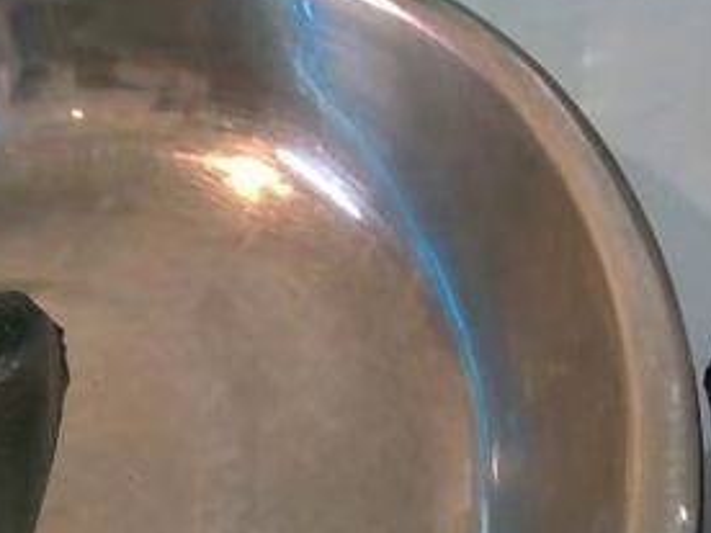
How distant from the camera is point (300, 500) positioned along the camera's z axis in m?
0.12

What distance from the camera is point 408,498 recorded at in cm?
12.2

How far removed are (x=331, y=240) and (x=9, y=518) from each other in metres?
0.07

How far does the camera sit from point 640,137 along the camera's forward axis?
0.501 feet

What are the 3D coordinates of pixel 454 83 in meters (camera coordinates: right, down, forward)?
(0.012, -0.022, 0.129)

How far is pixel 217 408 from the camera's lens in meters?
0.14

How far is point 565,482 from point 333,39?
7.0 cm

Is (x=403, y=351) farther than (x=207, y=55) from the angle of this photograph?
No

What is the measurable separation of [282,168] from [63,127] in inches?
1.54

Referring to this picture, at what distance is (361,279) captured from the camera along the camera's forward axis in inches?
5.56

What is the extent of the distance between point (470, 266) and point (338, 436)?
0.03 meters

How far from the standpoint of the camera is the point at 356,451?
0.419 ft

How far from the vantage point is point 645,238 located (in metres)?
0.10

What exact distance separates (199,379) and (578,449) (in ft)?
0.18

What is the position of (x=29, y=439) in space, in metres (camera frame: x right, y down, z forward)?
(-0.028, 0.015, 0.089)

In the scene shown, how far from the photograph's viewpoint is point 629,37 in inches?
6.55

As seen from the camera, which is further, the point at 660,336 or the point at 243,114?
the point at 243,114

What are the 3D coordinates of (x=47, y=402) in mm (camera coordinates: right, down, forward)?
(-29, 13, 96)

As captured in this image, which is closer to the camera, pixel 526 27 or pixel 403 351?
pixel 403 351

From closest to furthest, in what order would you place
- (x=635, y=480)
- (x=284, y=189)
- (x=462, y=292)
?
(x=635, y=480) → (x=462, y=292) → (x=284, y=189)

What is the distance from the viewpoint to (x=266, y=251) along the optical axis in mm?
149

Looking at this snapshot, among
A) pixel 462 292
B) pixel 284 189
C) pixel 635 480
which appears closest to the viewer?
pixel 635 480

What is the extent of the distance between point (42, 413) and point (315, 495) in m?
0.04
